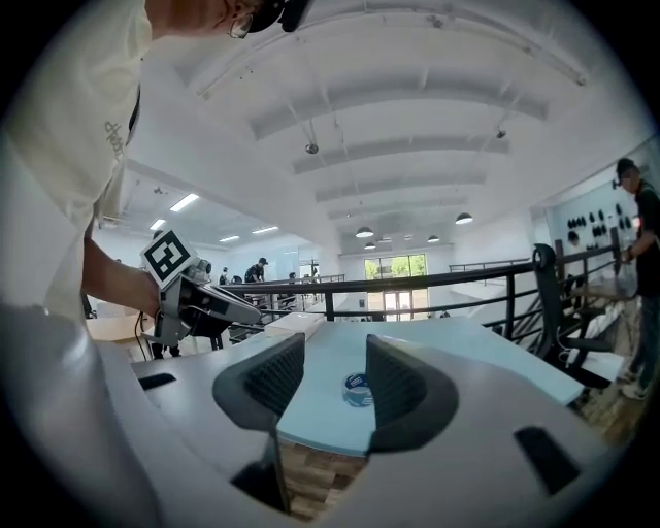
Figure out whether the point at x=381, y=248 or the point at x=354, y=154 is nearer the camera. Answer in a sentence. The point at x=354, y=154 is closer to the camera.
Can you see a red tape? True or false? false
Depth order question: does the point at x=392, y=253 come after the point at x=218, y=303 going away from the camera? True or false? true
